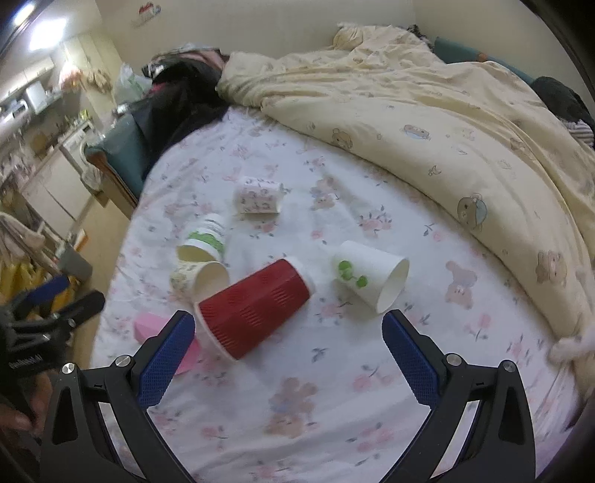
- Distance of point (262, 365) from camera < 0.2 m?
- No
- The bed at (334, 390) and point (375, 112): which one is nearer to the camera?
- The bed at (334, 390)
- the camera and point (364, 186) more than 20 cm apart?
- Yes
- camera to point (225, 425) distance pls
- Around 21 cm
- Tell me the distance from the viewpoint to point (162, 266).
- Around 38 cm
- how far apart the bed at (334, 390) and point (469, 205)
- Around 30 cm
